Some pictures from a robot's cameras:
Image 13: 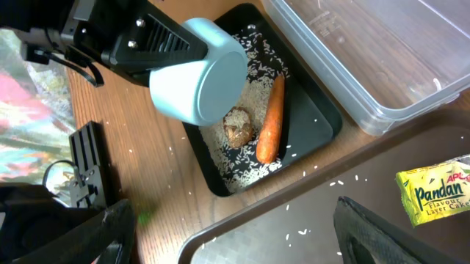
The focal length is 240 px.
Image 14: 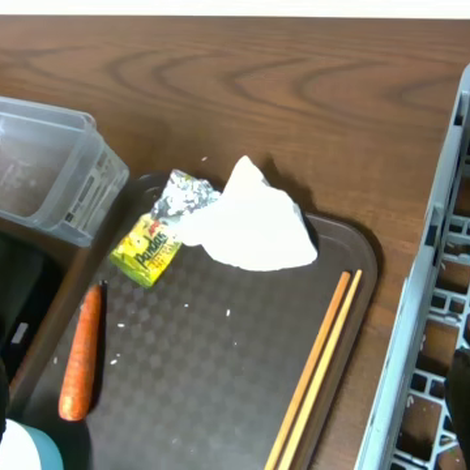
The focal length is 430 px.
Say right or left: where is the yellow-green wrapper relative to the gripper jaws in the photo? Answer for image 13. right
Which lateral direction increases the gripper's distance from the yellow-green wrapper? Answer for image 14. right
